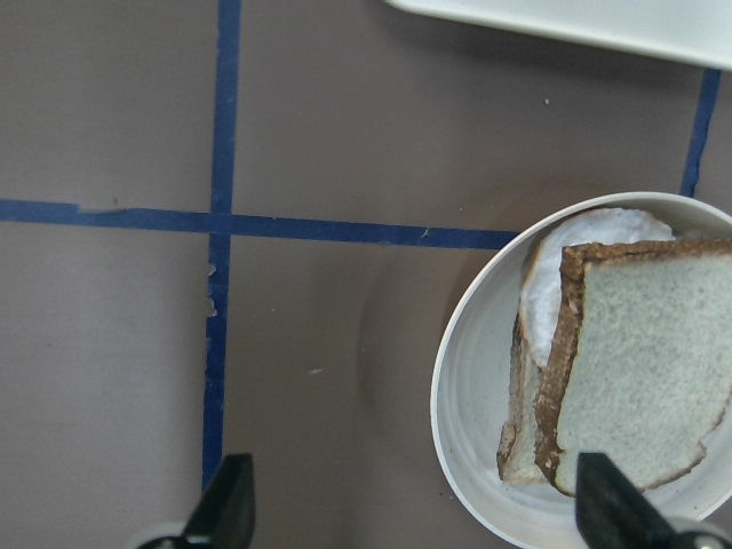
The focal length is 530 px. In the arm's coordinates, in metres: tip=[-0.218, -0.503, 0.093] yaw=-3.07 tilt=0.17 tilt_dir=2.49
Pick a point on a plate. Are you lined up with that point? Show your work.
Plate: at (469, 403)
Going straight down, the gripper lands at: (363, 338)
Offset right in the image ≈ 0.055 m
Offset up in the image ≈ -0.036 m
Image right, in the arm's axes = (cos(yaw), sin(yaw)) = (cos(-3.07), sin(-3.07)) = (-0.997, -0.072)
Image up, in the arm's axes = (-sin(yaw), cos(yaw)) = (0.072, -0.997)
Move = offset right × image right + offset up × image up = 0.055 × (-0.997, -0.072) + (-0.036) × (0.072, -0.997) = (-0.057, 0.032) m
Target = tip + move = (-0.218, -0.503) + (-0.057, 0.032) = (-0.275, -0.471) m
Length of the move = √((-0.057)² + 0.032²) = 0.065 m
Lined up (within 0.02 m)? 0.065 ≥ 0.02, so no
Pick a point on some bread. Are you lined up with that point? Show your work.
Bread: at (636, 383)
Going straight down, the gripper lands at: (363, 338)
Offset right in the image ≈ 0.124 m
Offset up in the image ≈ -0.014 m
Image right, in the arm's axes = (cos(yaw), sin(yaw)) = (cos(-3.07), sin(-3.07)) = (-0.997, -0.072)
Image up, in the arm's axes = (-sin(yaw), cos(yaw)) = (0.072, -0.997)
Move = offset right × image right + offset up × image up = 0.124 × (-0.997, -0.072) + (-0.014) × (0.072, -0.997) = (-0.125, 0.005) m
Target = tip + move = (-0.218, -0.503) + (-0.125, 0.005) = (-0.343, -0.498) m
Length of the move = √((-0.125)² + 0.005²) = 0.125 m
Lined up (within 0.02 m)? 0.125 ≥ 0.02, so no
